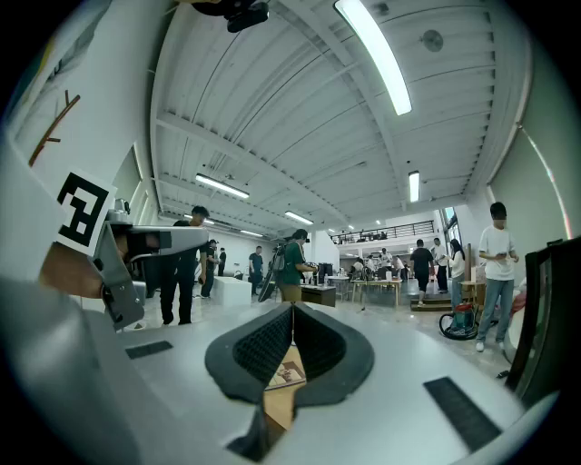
Q1. Does the camera see the point at (314, 294) from a shorter distance than the point at (354, 171)? Reply YES or NO.
A1. YES.

Q2. Does the camera see the point at (244, 201) from a shorter distance than the point at (252, 124)? Reply YES or NO.
A2. NO.

Q3. Does the camera see the point at (358, 300) from a shorter distance than the point at (402, 184)? Reply YES or NO.
A3. NO.

Q4. Estimate depth: the point at (366, 313). Report lengths in metres. Number only.
A4. 2.8

